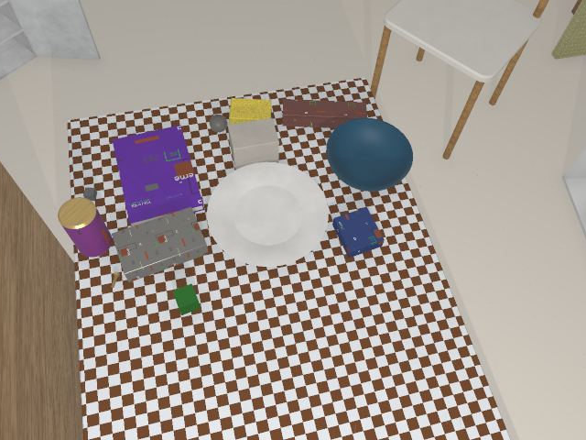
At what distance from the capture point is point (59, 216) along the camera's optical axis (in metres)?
0.99

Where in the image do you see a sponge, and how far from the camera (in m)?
(249, 110), 1.236 m

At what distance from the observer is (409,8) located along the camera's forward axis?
1.92 meters

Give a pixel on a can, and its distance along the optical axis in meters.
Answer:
[85,226], 0.992 meters

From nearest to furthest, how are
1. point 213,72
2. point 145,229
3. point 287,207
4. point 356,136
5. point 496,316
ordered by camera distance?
point 145,229 < point 287,207 < point 356,136 < point 496,316 < point 213,72

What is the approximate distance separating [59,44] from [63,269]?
1.09 meters

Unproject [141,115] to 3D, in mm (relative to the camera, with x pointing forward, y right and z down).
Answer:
(1268, -345, -237)

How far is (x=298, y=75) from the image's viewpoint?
7.756 ft

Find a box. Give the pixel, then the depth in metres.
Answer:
(159,244), 1.063 metres

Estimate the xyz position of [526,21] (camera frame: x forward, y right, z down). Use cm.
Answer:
(191.1, 82.4, -70.2)

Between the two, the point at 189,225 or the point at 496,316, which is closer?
the point at 189,225

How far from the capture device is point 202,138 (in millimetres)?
1242

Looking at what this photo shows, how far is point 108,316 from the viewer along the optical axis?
3.384 feet

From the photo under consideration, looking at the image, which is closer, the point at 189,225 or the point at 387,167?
the point at 189,225

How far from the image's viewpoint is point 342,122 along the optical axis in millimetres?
1251

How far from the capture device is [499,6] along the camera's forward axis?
1.94 metres

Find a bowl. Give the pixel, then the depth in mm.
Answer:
[369, 154], 1232 mm

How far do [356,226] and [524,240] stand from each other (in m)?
1.15

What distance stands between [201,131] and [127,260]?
1.183 ft

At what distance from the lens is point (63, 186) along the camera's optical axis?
6.721 feet

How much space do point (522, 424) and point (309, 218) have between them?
3.522 feet
